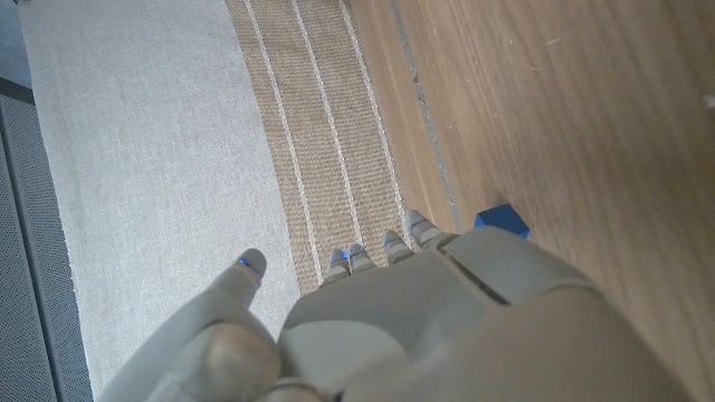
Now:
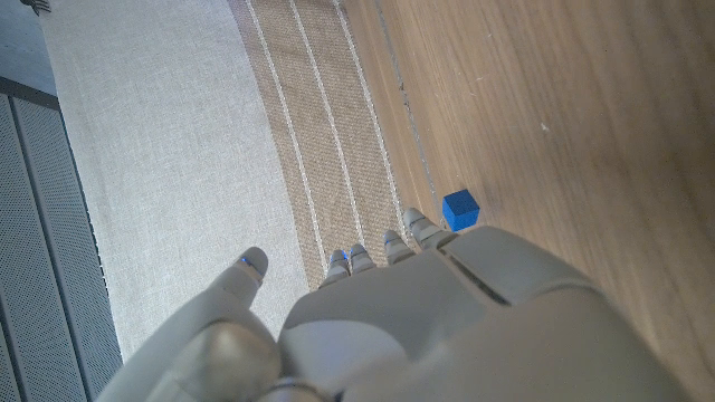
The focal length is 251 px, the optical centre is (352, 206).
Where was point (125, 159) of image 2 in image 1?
[104, 159]
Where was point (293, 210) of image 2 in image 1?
[287, 219]
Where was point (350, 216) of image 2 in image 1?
[350, 227]
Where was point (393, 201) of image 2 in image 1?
[399, 212]
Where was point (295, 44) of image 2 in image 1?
[293, 38]
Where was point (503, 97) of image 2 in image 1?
[603, 62]
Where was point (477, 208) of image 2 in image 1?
[526, 229]
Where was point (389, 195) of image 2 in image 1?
[393, 205]
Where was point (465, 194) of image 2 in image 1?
[508, 211]
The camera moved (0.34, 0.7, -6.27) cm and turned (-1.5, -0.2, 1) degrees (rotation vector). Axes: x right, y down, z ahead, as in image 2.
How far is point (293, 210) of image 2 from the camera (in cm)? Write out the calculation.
Same point in image 1: (287, 219)
Lens distortion: small
Without the rotation = (287, 219) rotated by (1.5, 0.2, -1) degrees = (288, 214)
Parallax in x = 288 - 293 = -5 px, too small to triangulate
Estimated depth ≈ 64.3 cm
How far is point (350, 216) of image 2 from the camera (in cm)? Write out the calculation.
Same point in image 1: (350, 227)
Lens distortion: small
Without the rotation = (350, 227) rotated by (1.5, 0.2, -1) degrees = (351, 220)
Parallax in y = 220 - 216 = 4 px, too small to triangulate
Estimated depth ≈ 63.3 cm
